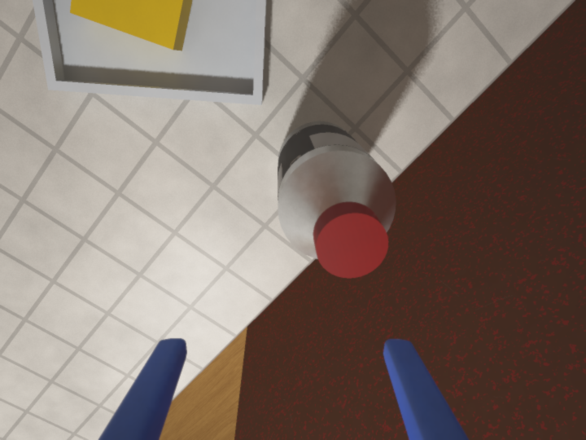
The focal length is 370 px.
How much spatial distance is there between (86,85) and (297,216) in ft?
0.561

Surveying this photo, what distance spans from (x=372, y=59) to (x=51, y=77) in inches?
8.21

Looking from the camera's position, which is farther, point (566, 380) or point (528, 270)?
point (528, 270)

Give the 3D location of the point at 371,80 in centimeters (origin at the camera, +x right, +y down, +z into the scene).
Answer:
(5.4, -9.7, 25.7)

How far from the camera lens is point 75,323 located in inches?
12.88

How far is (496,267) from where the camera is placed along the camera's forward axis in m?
0.544

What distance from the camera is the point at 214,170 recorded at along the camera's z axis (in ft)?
0.911

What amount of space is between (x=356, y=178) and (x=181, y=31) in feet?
0.491

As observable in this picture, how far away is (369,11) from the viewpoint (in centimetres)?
24.0

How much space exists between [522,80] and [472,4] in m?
0.697

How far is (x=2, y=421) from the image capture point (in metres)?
0.370

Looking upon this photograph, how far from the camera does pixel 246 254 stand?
0.307 metres

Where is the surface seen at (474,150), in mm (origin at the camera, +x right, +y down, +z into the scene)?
(381, -146, 780)

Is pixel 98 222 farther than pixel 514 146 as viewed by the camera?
No

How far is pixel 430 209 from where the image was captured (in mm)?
770

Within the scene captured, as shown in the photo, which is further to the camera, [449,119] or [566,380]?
[566,380]

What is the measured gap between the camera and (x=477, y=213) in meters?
0.651

